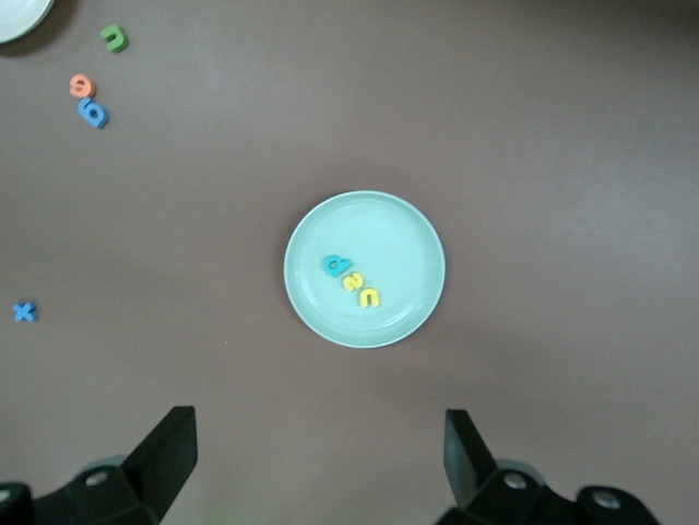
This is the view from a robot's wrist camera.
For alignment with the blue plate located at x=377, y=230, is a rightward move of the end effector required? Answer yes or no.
Yes.

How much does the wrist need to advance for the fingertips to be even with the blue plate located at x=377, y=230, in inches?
About 14.9in.

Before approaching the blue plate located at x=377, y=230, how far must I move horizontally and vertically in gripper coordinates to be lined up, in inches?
Right 1.8in and up 2.3in.

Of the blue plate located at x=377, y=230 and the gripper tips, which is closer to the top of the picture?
The blue plate located at x=377, y=230.

